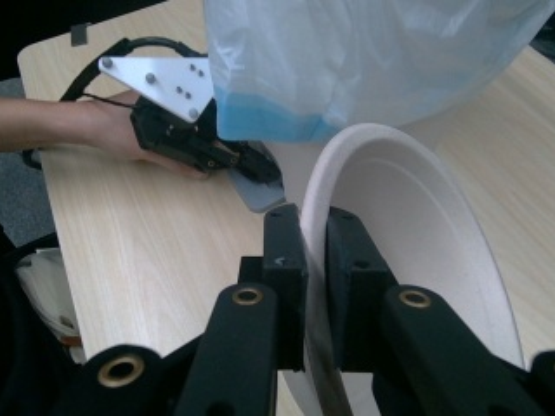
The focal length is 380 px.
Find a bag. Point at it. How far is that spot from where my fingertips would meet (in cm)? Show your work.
Where the fingertips would meet: at (299, 229), depth ~ 11.2 cm
Bag: at (328, 65), depth ~ 19.3 cm
Ahead = object depth - fingertip depth = 19.3 - 11.2 = 8.1 cm
Right of the fingertips ~ 2.1 cm
Down from the fingertips ~ -8.0 cm
Distance = sqrt(ahead**2 + right**2 + down**2) = sqrt(8.1**2 + 2.1**2 + (-8.0)**2) = 11.6 cm
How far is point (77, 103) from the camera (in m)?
0.333
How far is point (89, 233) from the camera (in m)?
0.369
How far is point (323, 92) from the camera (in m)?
0.207
